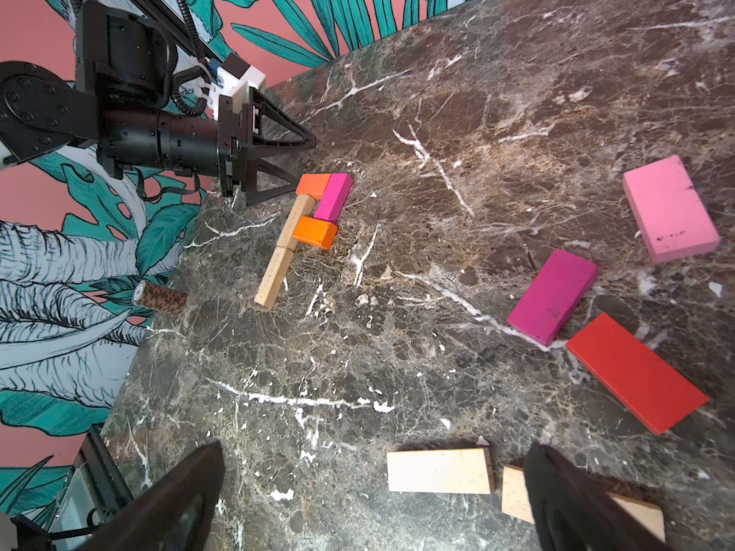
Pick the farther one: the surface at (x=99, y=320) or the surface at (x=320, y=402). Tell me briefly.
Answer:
Farther: the surface at (x=99, y=320)
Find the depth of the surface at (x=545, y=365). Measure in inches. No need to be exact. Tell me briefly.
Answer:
8 in, roughly.
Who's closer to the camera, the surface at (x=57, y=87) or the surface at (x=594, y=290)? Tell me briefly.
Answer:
The surface at (x=594, y=290) is the nearer one.
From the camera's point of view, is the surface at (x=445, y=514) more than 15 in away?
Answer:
no
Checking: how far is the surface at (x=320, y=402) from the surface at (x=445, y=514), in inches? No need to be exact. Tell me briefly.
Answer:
6 in
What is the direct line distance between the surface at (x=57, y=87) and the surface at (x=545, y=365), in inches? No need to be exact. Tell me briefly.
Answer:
It's about 17 in.
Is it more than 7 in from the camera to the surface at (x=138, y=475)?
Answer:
yes
